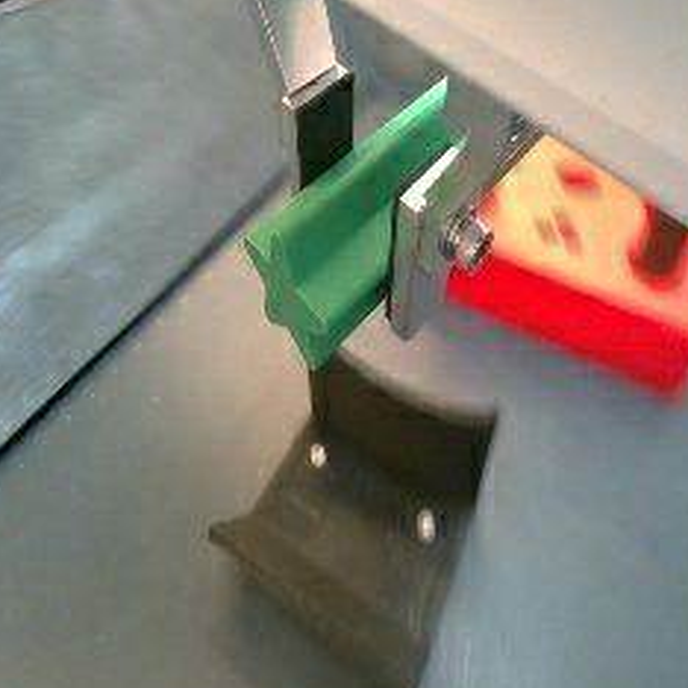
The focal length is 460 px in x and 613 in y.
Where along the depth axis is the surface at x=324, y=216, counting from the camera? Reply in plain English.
The range from the camera to the surface at x=324, y=216 is 134 mm.
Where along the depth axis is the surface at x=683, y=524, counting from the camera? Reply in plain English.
The range from the camera to the surface at x=683, y=524 is 278 mm.
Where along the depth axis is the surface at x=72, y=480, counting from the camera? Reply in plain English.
The range from the camera to the surface at x=72, y=480 is 304 mm.
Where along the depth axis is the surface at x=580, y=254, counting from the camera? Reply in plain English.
The range from the camera to the surface at x=580, y=254 is 345 mm.
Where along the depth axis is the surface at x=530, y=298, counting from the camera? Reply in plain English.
The range from the camera to the surface at x=530, y=298 is 353 mm.
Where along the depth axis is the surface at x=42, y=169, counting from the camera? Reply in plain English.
The range from the camera to the surface at x=42, y=169 is 361 mm.
